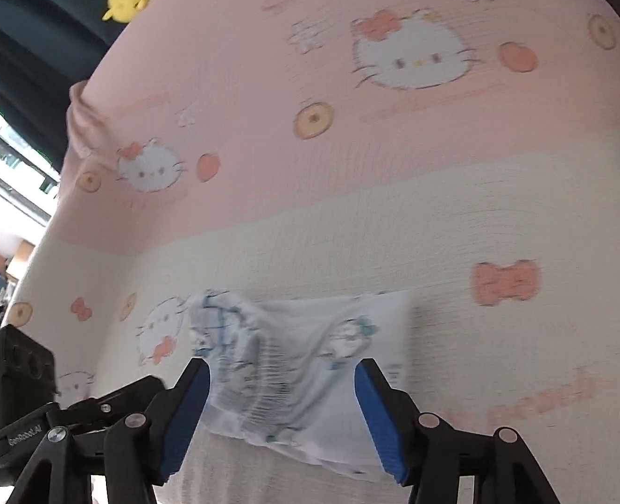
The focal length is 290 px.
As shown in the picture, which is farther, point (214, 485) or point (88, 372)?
point (88, 372)

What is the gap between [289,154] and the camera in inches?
16.55

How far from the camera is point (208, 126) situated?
487mm

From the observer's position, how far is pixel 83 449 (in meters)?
0.050

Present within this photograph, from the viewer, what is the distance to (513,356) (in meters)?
0.155

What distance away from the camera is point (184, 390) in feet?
0.274

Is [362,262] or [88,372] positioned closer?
[362,262]

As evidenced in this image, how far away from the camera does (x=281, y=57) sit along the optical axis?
0.387 m

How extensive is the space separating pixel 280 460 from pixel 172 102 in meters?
0.601

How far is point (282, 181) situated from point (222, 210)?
0.393 ft

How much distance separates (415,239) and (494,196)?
93 millimetres

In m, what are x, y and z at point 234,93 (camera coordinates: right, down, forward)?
(-0.125, -0.284, 0.438)

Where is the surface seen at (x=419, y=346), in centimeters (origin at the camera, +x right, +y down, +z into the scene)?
(8.4, 6.9, 19.6)

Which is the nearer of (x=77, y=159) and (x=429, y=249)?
(x=429, y=249)

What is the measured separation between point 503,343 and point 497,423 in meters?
0.058

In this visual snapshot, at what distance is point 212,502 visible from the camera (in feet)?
0.590

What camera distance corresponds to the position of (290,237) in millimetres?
337

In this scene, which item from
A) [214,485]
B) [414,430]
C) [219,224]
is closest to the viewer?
[414,430]

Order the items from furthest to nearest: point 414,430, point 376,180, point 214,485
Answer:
point 376,180 → point 214,485 → point 414,430

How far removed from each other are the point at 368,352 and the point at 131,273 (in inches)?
22.66

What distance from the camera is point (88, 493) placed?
0.043m

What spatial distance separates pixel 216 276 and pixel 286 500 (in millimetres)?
284

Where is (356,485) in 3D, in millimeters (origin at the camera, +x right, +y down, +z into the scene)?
(38, 163, 151)
